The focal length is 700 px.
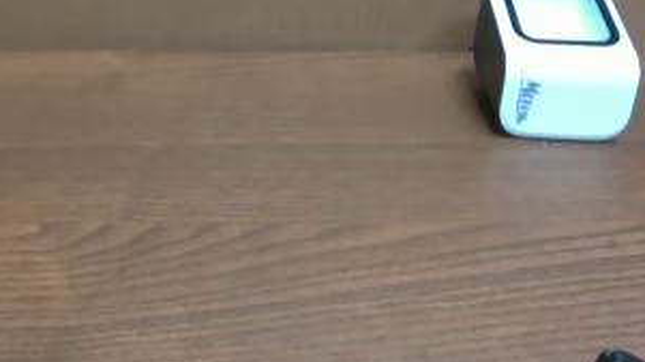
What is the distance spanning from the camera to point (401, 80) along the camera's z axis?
58.1 centimetres

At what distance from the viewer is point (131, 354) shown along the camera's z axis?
0.31 m

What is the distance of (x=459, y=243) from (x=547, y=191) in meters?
0.09

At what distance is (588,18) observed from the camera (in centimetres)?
52.2

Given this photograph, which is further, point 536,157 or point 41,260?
point 536,157

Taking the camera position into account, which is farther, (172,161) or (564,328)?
(172,161)

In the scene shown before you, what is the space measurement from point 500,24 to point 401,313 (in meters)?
0.25

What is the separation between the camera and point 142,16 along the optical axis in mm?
582

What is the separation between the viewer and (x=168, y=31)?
593mm

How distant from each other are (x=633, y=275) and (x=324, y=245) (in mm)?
162

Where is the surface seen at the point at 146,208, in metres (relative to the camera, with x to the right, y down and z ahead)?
(-0.104, 0.017, 0.402)

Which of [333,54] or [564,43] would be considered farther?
[333,54]

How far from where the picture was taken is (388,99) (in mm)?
549

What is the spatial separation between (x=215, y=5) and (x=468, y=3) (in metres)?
0.22

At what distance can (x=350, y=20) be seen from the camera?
618 mm

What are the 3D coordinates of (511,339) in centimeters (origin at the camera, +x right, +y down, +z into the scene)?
(8.6, 7.4, 34.8)

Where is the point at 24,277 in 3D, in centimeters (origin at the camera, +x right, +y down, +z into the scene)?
(-15.3, 5.0, 34.1)

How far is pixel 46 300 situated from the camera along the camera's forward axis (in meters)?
0.33

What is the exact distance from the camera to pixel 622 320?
14.56 inches

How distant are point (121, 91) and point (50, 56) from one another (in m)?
0.09

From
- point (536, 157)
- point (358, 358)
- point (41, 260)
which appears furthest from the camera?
point (536, 157)

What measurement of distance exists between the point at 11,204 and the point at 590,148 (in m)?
0.39

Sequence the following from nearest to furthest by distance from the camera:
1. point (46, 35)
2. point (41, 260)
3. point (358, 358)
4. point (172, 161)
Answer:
point (358, 358), point (41, 260), point (172, 161), point (46, 35)
